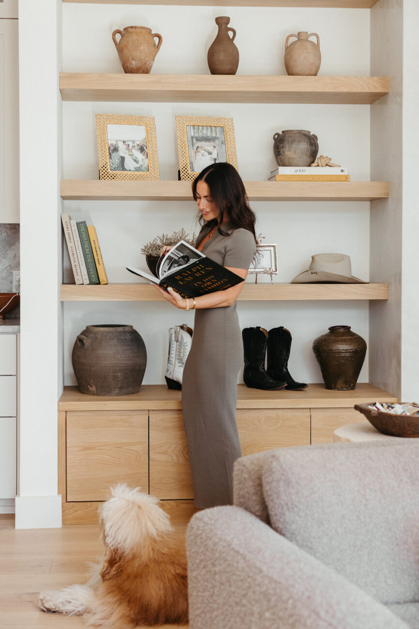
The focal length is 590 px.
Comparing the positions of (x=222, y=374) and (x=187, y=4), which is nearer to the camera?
(x=222, y=374)

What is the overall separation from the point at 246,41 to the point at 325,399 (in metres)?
1.84

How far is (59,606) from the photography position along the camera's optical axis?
6.16ft

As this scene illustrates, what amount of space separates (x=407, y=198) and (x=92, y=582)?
6.74 ft

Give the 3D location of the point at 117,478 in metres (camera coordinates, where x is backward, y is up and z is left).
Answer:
(-2.64, -0.73, 0.41)

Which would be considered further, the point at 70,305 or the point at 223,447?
the point at 70,305

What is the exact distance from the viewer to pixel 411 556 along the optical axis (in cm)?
112

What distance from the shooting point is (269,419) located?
2.69 meters

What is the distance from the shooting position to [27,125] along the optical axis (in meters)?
2.58

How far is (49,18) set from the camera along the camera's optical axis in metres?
2.58

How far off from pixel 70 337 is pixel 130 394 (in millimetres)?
483

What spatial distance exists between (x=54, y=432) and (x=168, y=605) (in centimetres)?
109

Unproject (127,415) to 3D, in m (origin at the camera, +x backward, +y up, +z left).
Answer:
(-2.64, -0.45, 0.37)

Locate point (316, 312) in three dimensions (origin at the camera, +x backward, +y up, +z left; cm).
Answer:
(-313, 1, -56)

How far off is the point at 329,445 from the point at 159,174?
6.72ft

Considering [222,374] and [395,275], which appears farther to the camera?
[395,275]

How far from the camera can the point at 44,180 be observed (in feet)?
8.54

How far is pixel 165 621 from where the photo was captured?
1.77 meters

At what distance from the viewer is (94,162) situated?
300 cm

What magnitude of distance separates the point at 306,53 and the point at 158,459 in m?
2.03

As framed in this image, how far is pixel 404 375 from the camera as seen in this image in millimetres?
2729
